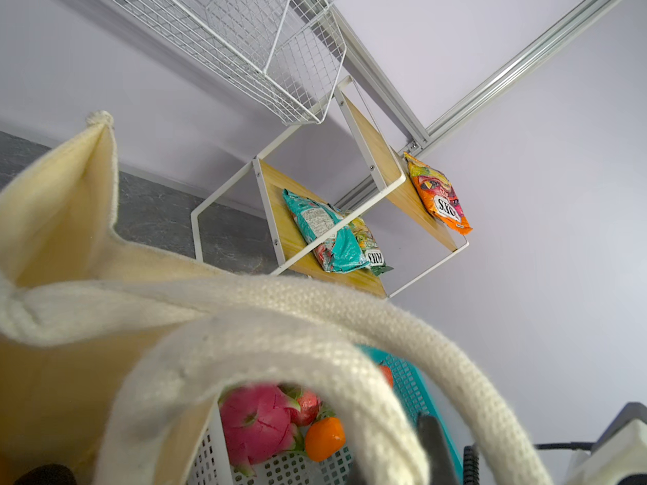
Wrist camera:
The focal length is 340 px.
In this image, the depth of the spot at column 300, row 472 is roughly 522 millimeters.
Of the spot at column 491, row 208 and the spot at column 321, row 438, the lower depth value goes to the spot at column 321, row 438.
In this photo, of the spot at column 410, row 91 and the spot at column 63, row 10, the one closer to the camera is the spot at column 63, row 10.
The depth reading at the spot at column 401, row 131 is 821 millimeters.
